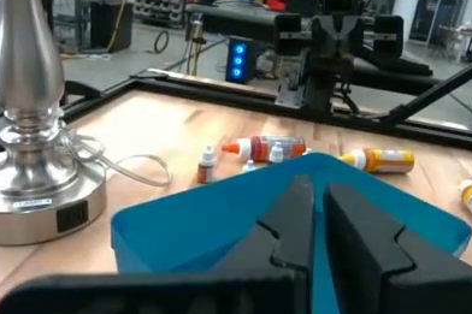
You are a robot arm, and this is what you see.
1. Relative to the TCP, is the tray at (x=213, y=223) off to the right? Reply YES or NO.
NO
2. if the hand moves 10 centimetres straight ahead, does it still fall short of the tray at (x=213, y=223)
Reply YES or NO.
YES
